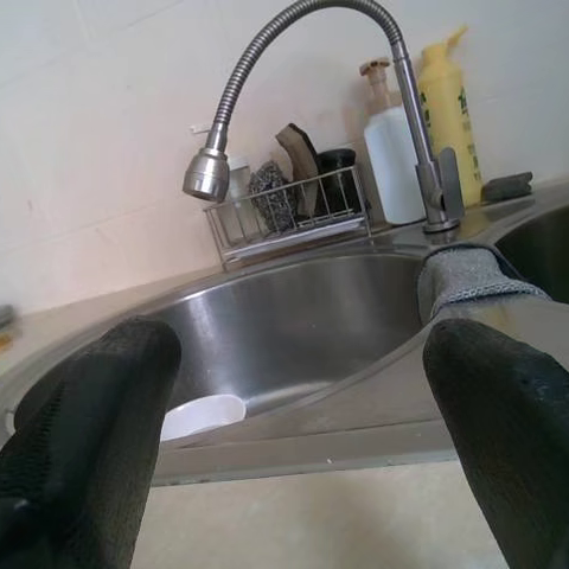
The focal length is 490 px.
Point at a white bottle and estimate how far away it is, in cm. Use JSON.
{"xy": [385, 133], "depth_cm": 53.5}
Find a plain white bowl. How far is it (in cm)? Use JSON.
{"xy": [212, 411], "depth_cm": 54.2}
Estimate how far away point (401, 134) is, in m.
0.526
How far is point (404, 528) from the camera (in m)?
0.130
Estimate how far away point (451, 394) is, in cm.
9.3
